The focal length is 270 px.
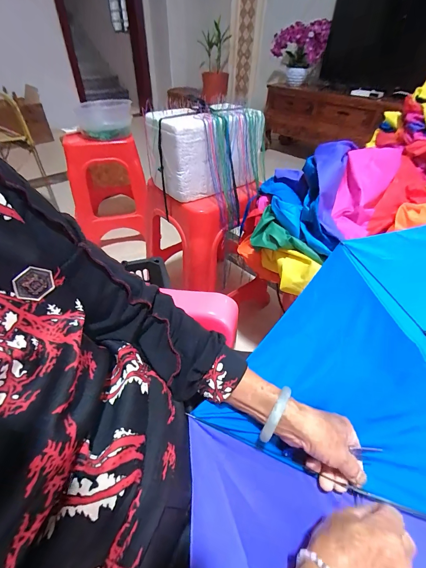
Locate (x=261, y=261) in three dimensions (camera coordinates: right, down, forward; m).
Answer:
(0.122, -0.057, 0.672)

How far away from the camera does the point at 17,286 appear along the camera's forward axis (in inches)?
8.26

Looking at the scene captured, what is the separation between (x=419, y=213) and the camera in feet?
1.815

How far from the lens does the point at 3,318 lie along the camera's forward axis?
0.200m

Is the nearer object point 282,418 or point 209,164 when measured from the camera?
point 282,418

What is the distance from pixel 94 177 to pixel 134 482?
1.584 meters

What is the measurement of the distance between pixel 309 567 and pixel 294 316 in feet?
0.898

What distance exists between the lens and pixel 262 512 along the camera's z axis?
296mm

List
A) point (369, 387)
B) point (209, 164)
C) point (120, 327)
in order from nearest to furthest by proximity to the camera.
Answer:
point (120, 327) < point (369, 387) < point (209, 164)

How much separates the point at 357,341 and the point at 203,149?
20.53 inches

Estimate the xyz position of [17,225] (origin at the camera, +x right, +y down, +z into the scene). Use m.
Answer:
(-0.149, -0.044, 0.204)

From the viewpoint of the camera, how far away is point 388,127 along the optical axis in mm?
1085

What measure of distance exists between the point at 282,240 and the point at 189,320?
12.28 inches

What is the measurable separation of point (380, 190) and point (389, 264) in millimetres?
207

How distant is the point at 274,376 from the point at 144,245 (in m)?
1.106

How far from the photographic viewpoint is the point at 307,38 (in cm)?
163.8

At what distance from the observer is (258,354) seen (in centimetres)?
38.5

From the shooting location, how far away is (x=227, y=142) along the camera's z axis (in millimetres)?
643

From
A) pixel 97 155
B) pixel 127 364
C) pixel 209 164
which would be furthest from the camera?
pixel 97 155

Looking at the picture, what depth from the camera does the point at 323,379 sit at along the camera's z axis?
39.9cm

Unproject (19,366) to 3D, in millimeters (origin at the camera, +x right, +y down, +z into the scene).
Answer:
(-146, 62, 202)

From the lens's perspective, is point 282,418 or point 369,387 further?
point 369,387

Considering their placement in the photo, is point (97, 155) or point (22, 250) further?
point (97, 155)
